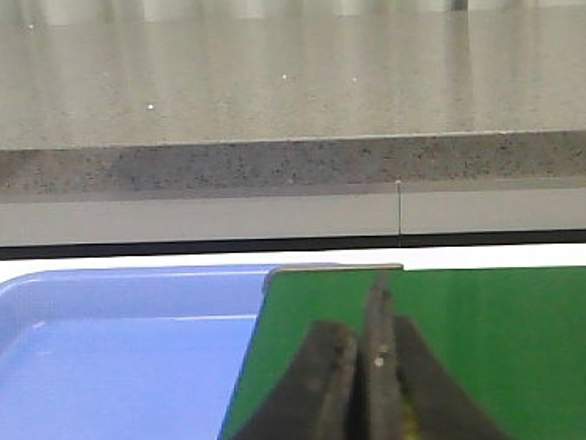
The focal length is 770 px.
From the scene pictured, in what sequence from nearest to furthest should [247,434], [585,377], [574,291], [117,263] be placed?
[247,434] → [585,377] → [574,291] → [117,263]

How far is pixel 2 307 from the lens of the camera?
517mm

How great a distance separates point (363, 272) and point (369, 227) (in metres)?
0.181

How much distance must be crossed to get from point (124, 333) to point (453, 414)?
459mm

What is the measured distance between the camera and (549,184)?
1.879 ft

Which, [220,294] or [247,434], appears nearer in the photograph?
[247,434]

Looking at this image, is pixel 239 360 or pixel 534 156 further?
pixel 534 156

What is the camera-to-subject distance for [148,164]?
598 millimetres

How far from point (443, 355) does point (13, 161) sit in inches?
15.49

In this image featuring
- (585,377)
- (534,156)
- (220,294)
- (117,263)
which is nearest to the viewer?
(585,377)

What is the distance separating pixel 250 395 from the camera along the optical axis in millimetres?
341

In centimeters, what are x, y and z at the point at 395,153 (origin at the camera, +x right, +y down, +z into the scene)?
(7.7, -5.0, 57.5)

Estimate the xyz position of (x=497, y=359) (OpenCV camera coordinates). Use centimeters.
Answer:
(9.2, 6.3, 34.6)

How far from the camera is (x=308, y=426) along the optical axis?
8.2cm

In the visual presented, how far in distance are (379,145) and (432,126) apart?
0.154 ft

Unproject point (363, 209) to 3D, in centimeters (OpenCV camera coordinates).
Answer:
(5.5, -0.8, 59.7)

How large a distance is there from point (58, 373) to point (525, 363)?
28.4cm

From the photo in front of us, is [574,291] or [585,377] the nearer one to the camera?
[585,377]

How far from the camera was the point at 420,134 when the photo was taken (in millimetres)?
571

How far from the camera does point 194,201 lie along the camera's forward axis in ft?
1.994

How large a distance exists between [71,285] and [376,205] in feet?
0.741

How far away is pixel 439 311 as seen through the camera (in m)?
0.385

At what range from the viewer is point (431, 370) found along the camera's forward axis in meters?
0.093
